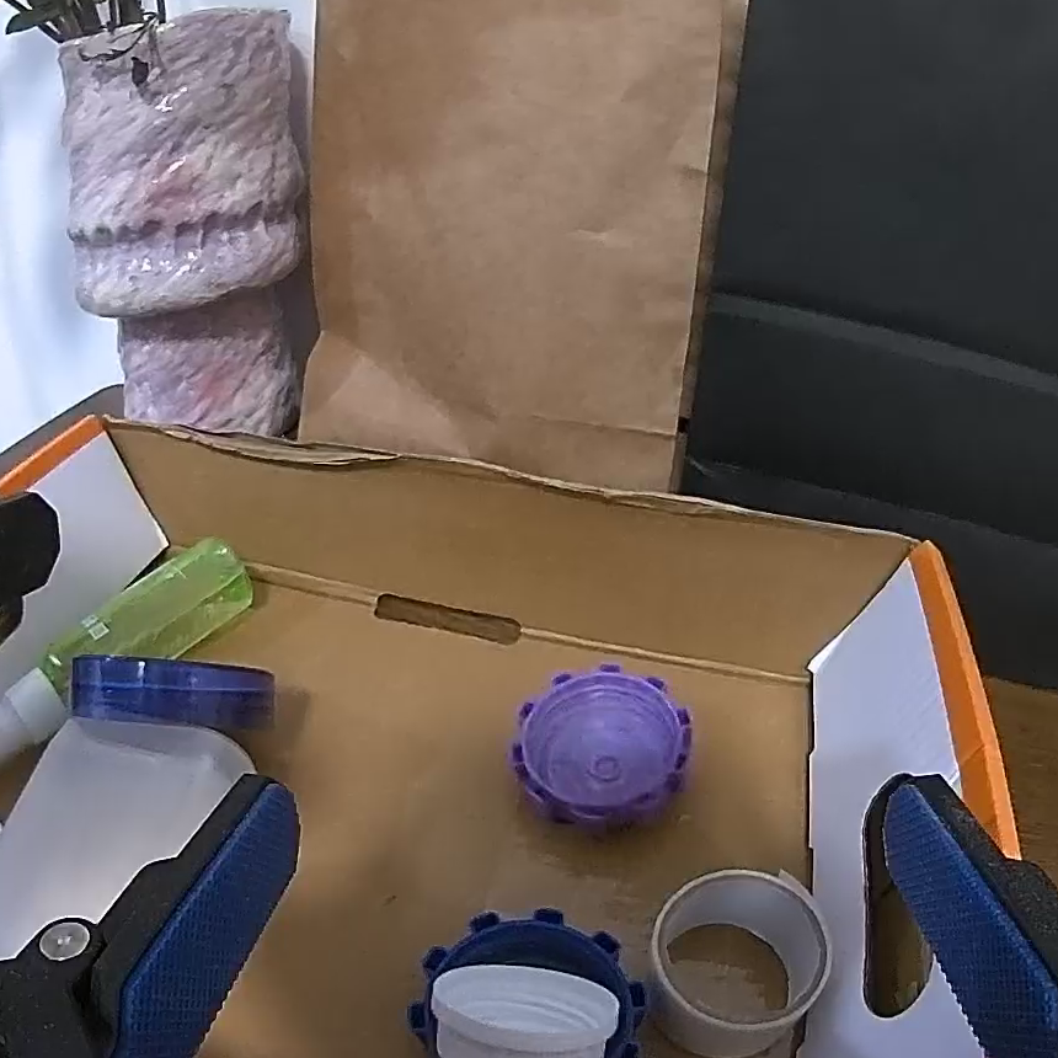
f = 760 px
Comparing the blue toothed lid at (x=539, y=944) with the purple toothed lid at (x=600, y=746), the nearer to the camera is the blue toothed lid.
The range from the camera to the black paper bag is 19.7 cm.
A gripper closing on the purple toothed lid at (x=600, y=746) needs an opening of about 5.1 cm.
